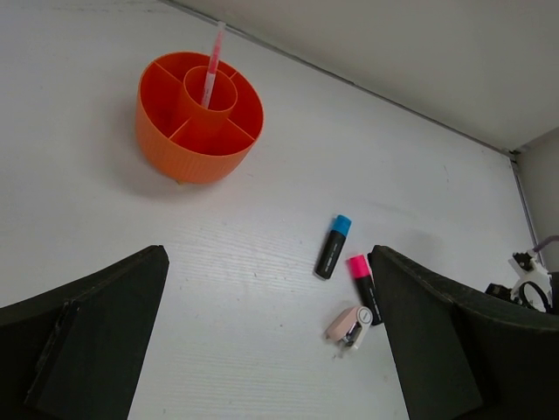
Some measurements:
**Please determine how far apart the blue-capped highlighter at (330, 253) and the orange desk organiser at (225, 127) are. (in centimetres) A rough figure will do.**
23 centimetres

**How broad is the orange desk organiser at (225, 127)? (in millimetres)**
148 millimetres

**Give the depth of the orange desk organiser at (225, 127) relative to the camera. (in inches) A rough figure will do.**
16 inches

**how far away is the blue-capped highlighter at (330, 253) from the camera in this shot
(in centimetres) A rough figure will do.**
50 centimetres

